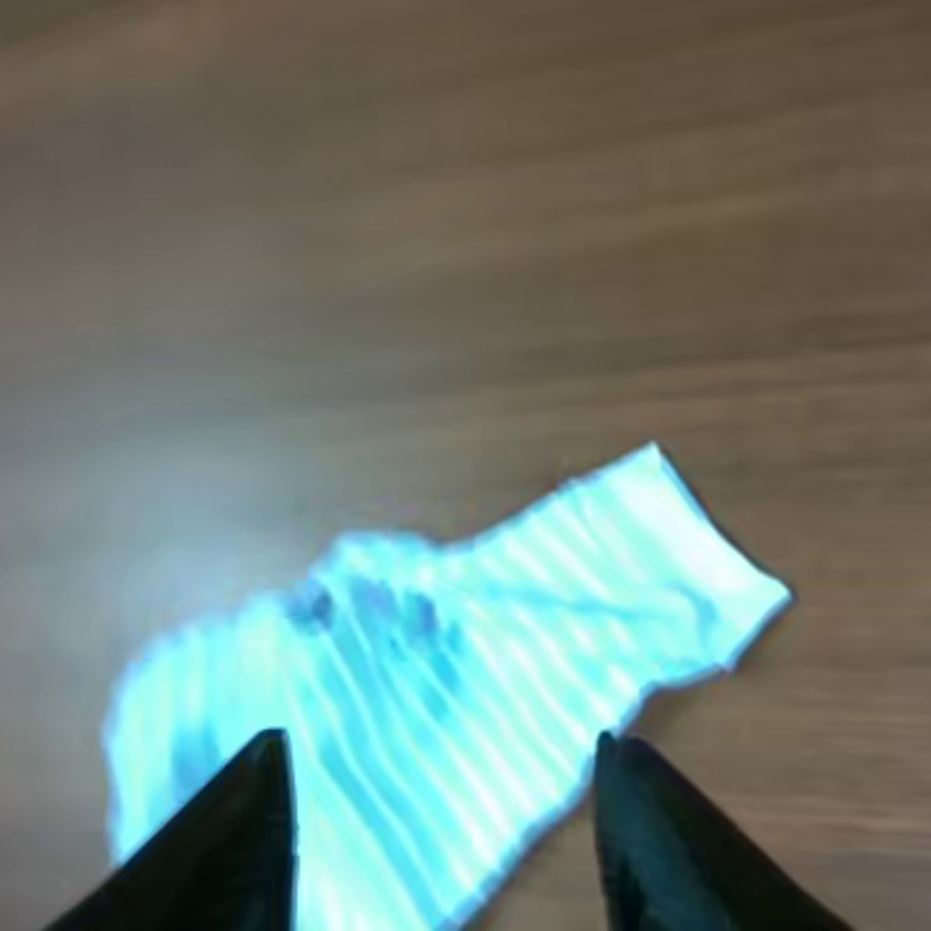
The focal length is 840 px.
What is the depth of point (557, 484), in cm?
29.2
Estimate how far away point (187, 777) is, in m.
0.27
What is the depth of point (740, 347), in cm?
28.5
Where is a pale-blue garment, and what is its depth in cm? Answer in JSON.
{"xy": [448, 663], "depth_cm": 26.2}
